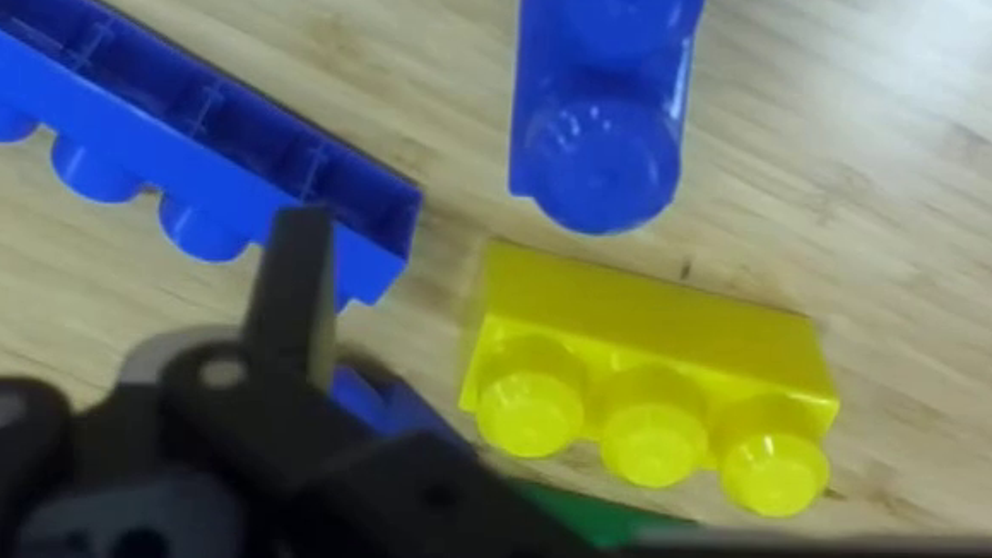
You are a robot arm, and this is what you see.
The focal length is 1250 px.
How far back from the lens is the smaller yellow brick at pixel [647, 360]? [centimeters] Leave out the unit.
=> 32.0
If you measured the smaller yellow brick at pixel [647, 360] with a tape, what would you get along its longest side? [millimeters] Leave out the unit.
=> 96
